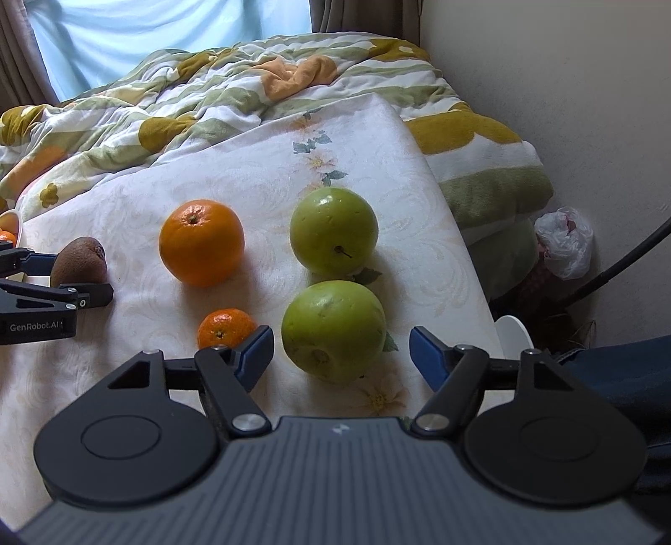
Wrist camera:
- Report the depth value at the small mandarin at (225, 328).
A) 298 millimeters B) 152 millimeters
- B) 152 millimeters
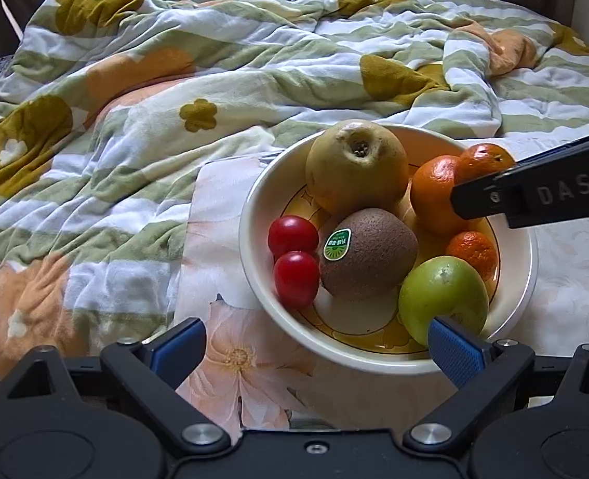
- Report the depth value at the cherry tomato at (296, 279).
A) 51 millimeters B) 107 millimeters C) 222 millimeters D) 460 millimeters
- C) 222 millimeters
